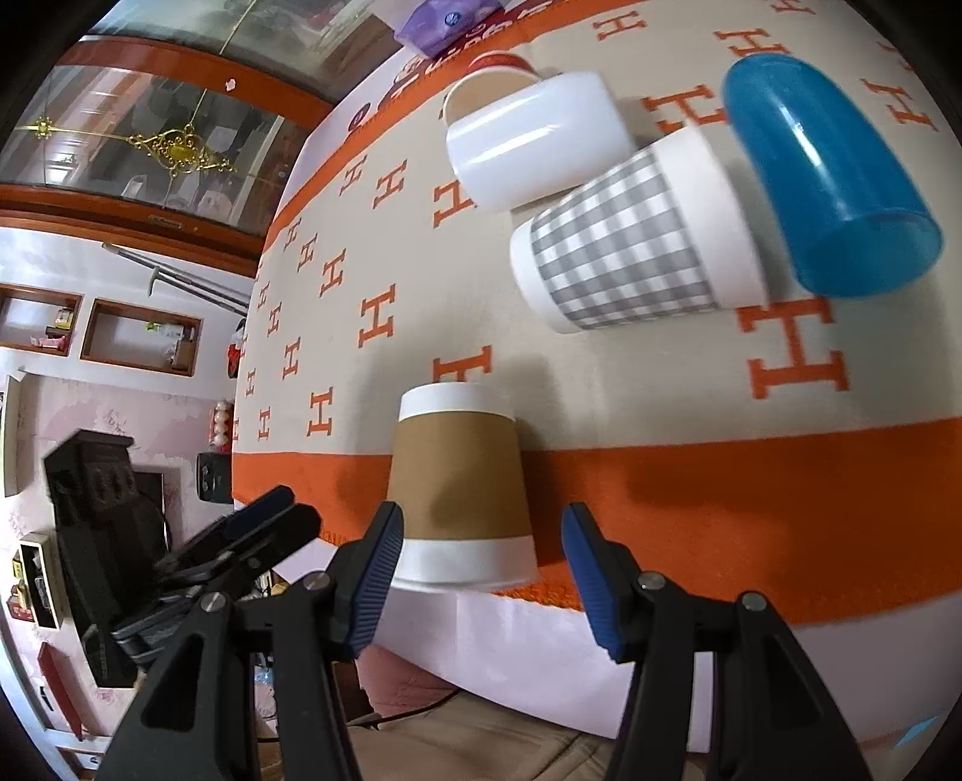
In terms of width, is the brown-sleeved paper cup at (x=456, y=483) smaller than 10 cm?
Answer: yes
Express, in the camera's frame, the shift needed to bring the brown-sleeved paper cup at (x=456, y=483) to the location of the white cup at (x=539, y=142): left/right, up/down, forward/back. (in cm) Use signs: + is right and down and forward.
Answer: [3.7, -15.5, 0.1]
